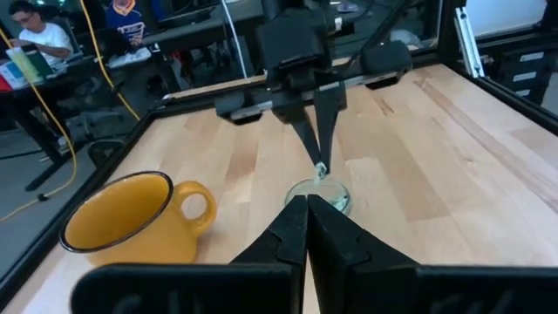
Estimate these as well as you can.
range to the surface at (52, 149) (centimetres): 268
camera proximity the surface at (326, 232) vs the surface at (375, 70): surface at (326, 232)
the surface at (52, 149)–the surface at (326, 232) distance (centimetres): 342
